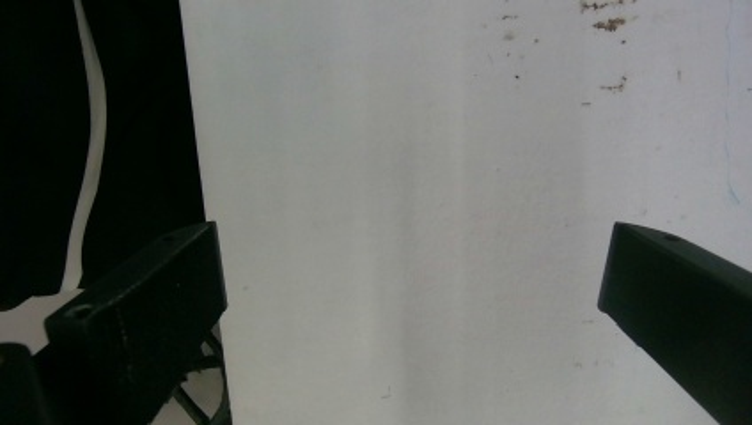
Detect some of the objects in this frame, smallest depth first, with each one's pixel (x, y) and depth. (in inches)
- black cloth: [149, 179]; 12.6 in
- white cable: [73, 273]; 13.1 in

